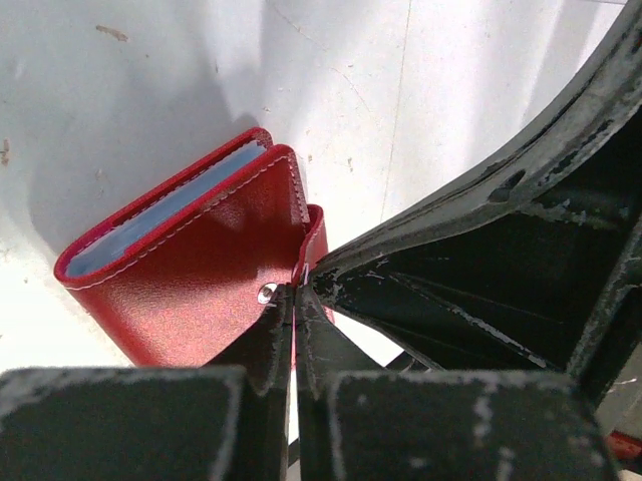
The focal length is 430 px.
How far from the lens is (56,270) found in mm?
110

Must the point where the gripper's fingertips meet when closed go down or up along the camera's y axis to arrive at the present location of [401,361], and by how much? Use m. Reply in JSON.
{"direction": "down", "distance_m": 0.071}

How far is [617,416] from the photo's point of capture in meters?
0.086

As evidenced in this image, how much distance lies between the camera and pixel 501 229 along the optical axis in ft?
0.335

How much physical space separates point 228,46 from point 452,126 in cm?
15.4

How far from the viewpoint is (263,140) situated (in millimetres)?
145

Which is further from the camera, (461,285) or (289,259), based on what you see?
(289,259)

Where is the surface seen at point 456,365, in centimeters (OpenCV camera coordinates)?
(3.9, 3.6, 12.5)

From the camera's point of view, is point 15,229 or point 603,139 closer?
point 603,139

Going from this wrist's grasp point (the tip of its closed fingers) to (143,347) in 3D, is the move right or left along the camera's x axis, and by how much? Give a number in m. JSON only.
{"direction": "left", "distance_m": 0.044}

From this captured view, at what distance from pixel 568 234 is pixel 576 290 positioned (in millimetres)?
15

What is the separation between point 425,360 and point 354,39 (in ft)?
0.375

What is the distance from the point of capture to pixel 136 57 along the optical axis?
4.18 inches

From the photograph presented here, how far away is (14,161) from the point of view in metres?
0.096

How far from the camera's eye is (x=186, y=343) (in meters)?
0.136

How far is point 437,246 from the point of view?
4.47 inches

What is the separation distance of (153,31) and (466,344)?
0.119 meters

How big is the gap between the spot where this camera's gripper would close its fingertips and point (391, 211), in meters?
0.103

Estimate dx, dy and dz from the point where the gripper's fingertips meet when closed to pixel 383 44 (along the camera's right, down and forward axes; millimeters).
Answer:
(33, -96, 22)

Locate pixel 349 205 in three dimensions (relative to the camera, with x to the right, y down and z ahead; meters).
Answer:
(0.013, -0.016, 0.203)

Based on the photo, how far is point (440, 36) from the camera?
0.642ft

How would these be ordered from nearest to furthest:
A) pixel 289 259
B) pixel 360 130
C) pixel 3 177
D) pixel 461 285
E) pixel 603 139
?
1. pixel 603 139
2. pixel 3 177
3. pixel 461 285
4. pixel 289 259
5. pixel 360 130

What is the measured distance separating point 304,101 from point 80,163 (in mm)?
78

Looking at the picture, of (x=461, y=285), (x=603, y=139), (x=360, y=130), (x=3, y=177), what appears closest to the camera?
(x=603, y=139)

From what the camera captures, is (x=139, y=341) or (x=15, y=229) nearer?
(x=15, y=229)

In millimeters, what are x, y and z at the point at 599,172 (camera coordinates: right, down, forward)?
(50, -12, 79)

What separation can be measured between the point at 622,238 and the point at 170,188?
11.1cm
